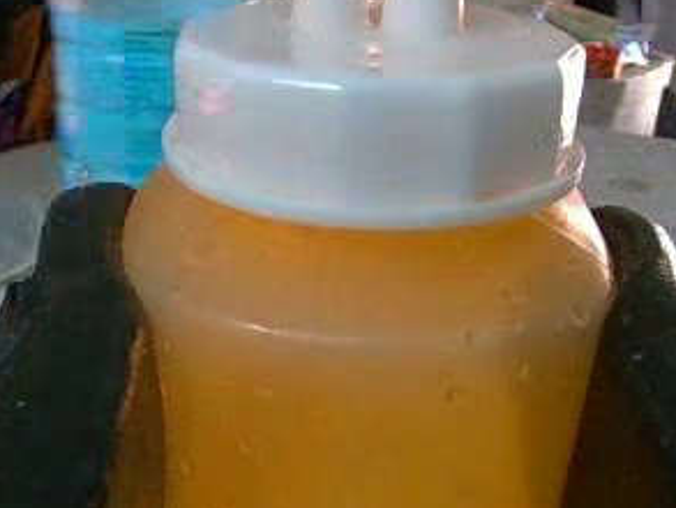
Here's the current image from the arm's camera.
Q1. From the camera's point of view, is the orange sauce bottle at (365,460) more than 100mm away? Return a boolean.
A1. false

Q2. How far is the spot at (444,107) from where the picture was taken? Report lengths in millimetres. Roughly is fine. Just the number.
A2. 62

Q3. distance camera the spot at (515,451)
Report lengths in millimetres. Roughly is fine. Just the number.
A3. 73

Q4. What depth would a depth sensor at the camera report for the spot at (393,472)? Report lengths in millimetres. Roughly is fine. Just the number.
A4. 71

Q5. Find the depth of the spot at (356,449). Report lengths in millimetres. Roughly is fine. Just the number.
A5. 70

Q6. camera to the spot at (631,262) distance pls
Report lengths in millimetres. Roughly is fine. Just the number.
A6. 82

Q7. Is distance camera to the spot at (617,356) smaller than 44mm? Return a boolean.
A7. false

